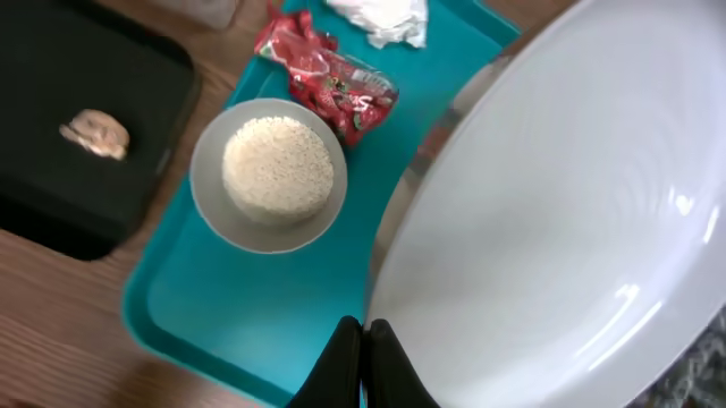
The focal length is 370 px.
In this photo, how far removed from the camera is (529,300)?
144mm

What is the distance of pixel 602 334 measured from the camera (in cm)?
17.1

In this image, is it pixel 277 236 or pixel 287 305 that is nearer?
pixel 277 236

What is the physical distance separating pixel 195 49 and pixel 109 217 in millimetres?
166

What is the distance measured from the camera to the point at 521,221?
0.123 metres

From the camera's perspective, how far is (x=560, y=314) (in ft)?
0.517

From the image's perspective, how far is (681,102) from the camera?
0.422 ft

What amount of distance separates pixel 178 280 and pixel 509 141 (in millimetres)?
320

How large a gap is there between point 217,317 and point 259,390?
0.079 metres

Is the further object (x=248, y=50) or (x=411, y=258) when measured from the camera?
(x=248, y=50)

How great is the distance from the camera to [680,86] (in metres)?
0.124

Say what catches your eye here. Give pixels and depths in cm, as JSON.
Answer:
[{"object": "brown food scrap", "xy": [98, 134], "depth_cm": 30.0}, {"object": "red-and-silver wrapper", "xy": [329, 83], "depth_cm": 29.2}, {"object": "small grey bowl", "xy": [269, 173], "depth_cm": 31.8}, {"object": "crumpled white napkin", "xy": [380, 17], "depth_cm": 30.2}]

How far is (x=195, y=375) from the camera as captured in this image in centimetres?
34.2

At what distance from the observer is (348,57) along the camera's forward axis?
32.2cm

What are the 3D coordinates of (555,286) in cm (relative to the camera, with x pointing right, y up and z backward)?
(7.8, -3.3, -14.9)

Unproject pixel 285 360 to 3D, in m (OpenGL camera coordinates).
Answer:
(-0.074, -0.147, -0.347)

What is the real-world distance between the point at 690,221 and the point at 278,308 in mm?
301
